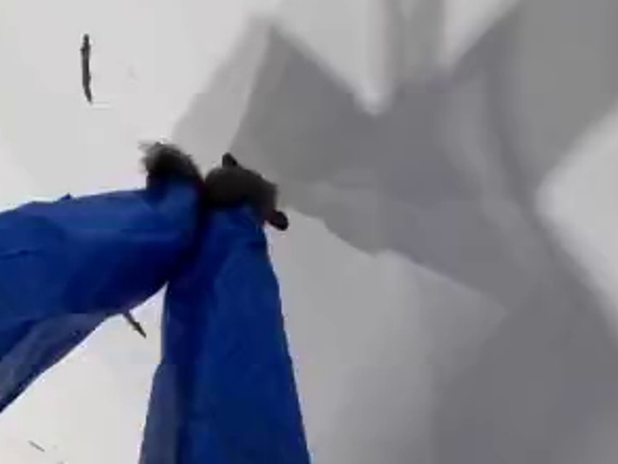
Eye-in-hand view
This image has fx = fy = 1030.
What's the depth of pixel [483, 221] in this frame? 6.2 in
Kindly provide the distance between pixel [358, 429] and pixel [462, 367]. 0.9 in
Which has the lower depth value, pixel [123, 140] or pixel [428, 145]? Pixel [428, 145]
